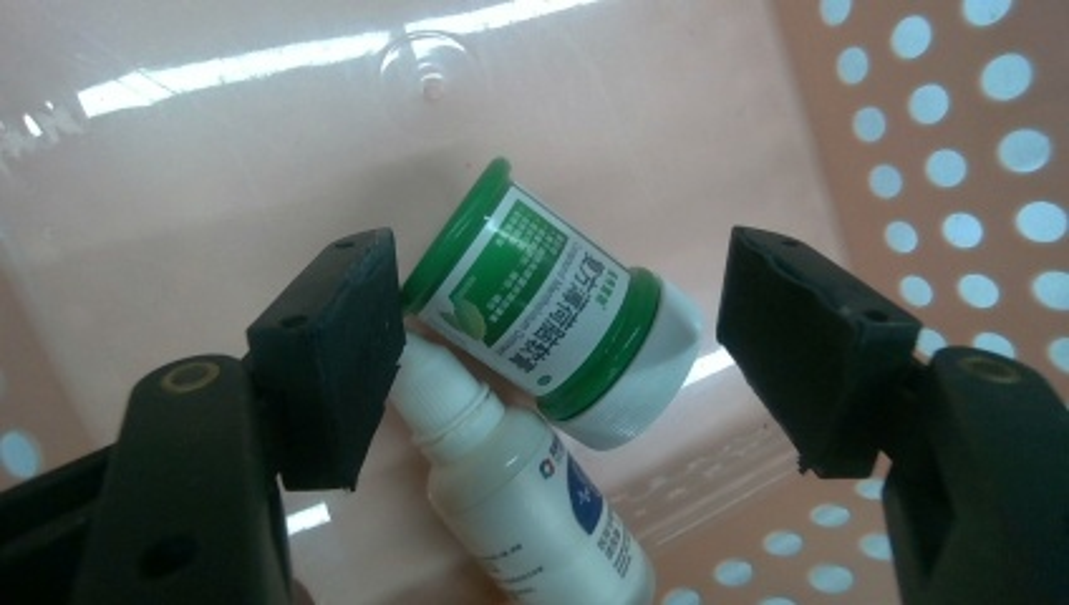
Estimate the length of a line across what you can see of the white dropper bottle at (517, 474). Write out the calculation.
True size ≈ 3.0 cm
Edges: (447, 527), (562, 442)
Size in pixels = √((562 − 447)² + (527 − 442)²) = 143 px
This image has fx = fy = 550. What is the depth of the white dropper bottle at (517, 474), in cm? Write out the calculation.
Depth = focal length × true size ÷ size in pixels = 550 × 3.0 ÷ 143 = 11.5 cm
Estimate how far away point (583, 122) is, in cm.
14.0
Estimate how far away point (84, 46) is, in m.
0.113
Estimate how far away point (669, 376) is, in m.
0.108
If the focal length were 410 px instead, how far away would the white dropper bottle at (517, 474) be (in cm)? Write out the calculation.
Depth = focal length × true size ÷ size in pixels = 410 × 3.0 ÷ 143 = 8.6 cm
